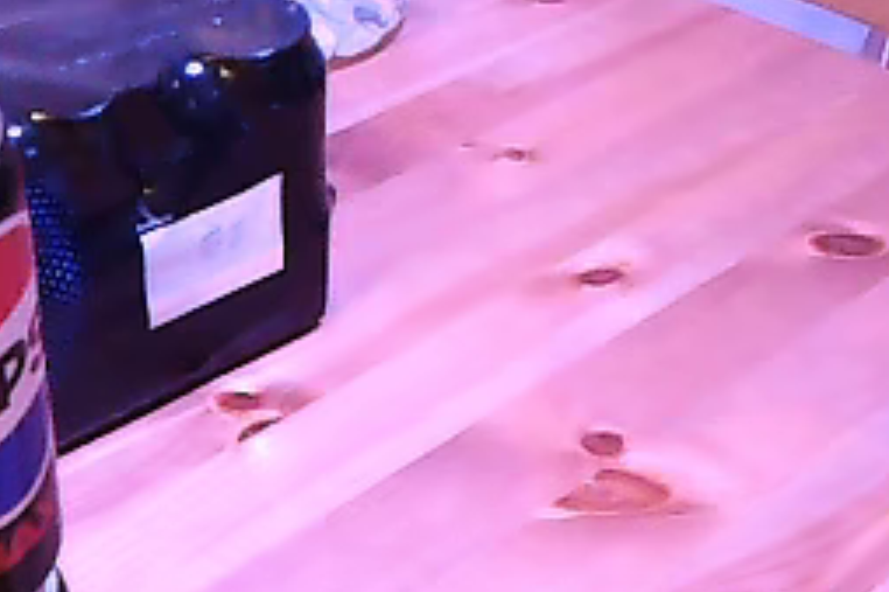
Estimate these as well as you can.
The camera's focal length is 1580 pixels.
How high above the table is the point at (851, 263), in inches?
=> 0.0 inches
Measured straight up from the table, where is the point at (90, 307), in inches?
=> 2.2 inches
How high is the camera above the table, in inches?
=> 13.9 inches
